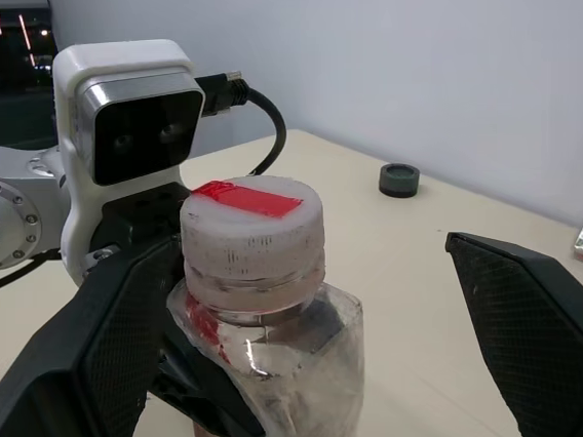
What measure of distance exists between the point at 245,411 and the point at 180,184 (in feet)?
0.357

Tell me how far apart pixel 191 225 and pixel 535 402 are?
76 millimetres

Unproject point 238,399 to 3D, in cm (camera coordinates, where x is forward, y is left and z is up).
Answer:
(10.6, 1.4, -4.7)

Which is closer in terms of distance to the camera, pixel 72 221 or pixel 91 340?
pixel 91 340

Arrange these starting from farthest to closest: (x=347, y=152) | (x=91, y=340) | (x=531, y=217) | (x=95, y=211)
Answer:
(x=347, y=152)
(x=531, y=217)
(x=95, y=211)
(x=91, y=340)

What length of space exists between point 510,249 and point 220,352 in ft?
0.236

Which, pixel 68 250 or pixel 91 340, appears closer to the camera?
pixel 91 340

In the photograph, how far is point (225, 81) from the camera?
0.548 feet

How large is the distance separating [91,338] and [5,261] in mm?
188

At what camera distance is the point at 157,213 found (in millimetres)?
163

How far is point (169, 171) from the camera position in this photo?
170mm

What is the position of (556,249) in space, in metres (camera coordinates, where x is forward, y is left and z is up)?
(0.536, -0.344, -0.041)

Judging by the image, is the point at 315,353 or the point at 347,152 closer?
the point at 315,353

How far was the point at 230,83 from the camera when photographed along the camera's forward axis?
0.170 m

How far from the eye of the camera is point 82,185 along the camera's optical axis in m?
0.151

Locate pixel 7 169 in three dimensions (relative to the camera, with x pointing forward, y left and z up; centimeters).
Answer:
(19.8, 14.6, 2.5)

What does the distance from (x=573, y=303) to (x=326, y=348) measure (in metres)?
0.055

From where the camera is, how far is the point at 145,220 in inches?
6.25

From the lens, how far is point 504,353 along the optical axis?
0.266 ft

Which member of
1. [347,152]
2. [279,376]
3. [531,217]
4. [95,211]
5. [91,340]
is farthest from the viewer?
[347,152]

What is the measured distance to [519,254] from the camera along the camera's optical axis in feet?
0.263

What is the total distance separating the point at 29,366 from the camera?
0.057 metres
